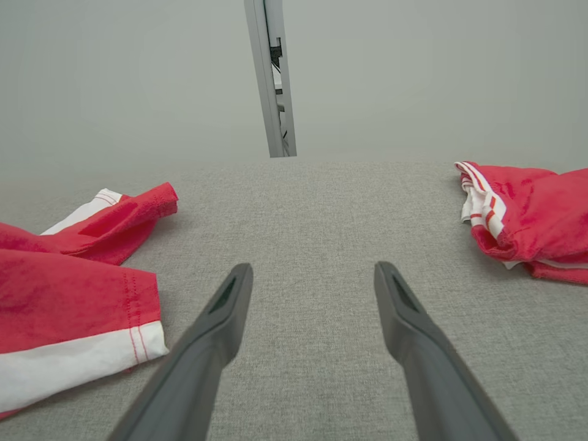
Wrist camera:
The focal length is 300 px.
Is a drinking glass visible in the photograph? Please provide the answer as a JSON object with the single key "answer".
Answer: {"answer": "no"}
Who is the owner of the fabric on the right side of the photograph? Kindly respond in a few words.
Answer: The photograph cannot show that.
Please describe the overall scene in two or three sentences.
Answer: Red fabric with white trim lies at the left and right sides of a grey, textured surface. Two dark gripper fingers extend into view from the bottom edge. A pale vertical metal profile stands in the background against a plain, light grey backdrop.
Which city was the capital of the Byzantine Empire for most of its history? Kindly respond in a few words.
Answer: Constantinople
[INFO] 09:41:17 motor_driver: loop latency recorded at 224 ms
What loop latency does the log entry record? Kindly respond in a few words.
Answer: 224 ms
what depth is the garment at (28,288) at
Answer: Approx. 18.1 cm.
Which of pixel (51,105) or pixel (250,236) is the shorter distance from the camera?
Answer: Pixel (250,236).
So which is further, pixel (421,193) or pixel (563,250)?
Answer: Pixel (421,193).
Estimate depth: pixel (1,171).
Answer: Approx. 82.7 cm.
